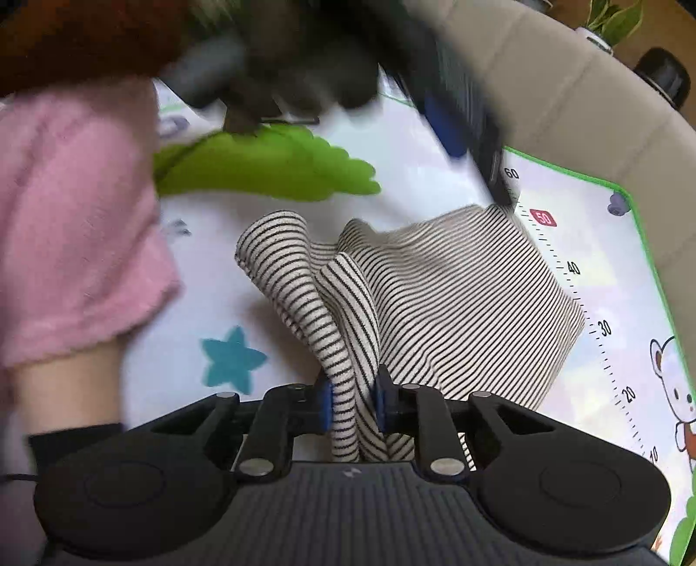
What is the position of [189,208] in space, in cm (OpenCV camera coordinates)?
(-16.1, -8.9, 28.8)

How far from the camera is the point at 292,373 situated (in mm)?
238

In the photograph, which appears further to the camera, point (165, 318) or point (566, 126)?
point (566, 126)

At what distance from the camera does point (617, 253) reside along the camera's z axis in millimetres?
465

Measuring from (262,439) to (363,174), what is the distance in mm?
382

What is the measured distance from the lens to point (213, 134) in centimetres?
34.8

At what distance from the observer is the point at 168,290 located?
0.774ft

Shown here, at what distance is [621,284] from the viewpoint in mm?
450

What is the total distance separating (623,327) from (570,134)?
0.390 metres

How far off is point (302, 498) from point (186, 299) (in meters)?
0.235

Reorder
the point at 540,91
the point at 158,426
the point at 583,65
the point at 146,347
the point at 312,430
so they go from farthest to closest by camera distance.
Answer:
the point at 540,91 → the point at 583,65 → the point at 146,347 → the point at 312,430 → the point at 158,426

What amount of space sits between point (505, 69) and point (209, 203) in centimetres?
68.4

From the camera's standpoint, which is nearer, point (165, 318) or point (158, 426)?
point (158, 426)

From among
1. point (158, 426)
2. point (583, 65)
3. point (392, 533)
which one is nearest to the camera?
point (392, 533)

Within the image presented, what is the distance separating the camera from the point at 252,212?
1.011 ft

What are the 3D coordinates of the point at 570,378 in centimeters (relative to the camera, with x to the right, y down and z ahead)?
(26.5, 9.7, 31.7)

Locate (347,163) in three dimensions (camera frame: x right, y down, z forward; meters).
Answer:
(-0.003, -0.175, 0.400)

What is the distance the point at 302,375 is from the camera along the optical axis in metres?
0.239

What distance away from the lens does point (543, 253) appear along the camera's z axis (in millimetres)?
429

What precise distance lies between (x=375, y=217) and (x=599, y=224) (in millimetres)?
473

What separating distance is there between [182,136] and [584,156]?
70.2 centimetres

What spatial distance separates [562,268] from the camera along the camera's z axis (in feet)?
1.393

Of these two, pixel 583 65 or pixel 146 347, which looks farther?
pixel 583 65
